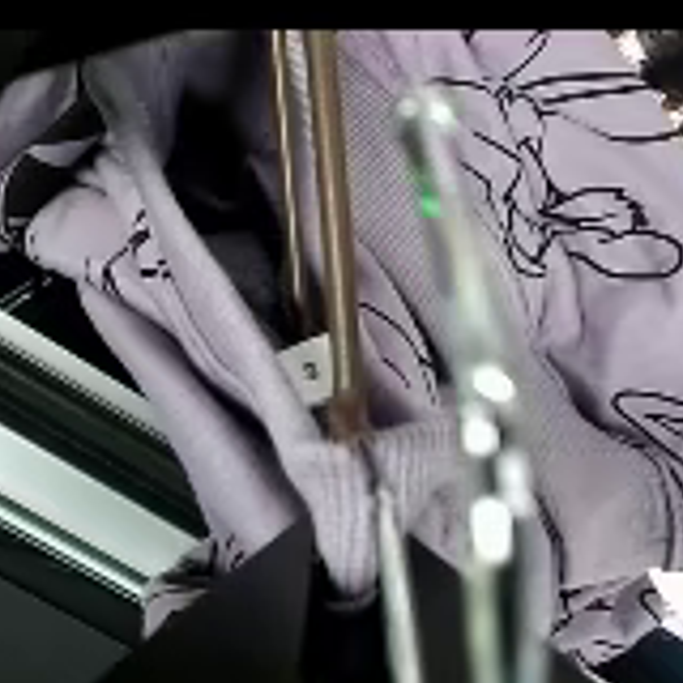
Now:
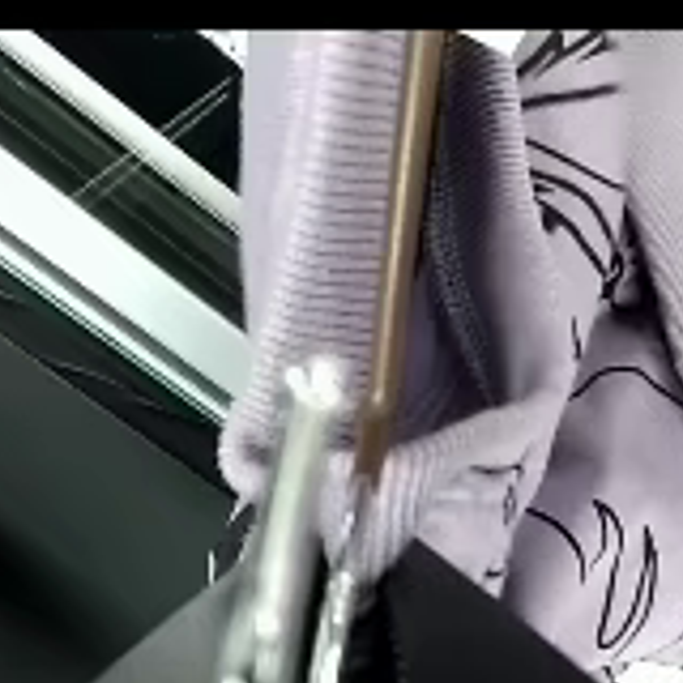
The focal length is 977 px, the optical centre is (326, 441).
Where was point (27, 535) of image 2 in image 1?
out of view
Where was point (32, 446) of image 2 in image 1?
out of view
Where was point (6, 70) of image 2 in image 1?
out of view
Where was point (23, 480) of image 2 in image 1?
out of view
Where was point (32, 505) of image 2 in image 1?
out of view
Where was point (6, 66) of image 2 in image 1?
out of view
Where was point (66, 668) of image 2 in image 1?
out of view
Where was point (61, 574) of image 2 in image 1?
out of view
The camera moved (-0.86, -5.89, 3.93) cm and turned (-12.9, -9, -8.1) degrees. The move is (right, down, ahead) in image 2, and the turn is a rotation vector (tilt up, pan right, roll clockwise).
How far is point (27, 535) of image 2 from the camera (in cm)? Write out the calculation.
Match in image 1: out of view, so can't triangulate
Depth by eye ≈ 42.8 cm
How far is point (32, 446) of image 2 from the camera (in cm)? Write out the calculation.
Match in image 1: out of view, so can't triangulate
Depth by eye ≈ 40.6 cm
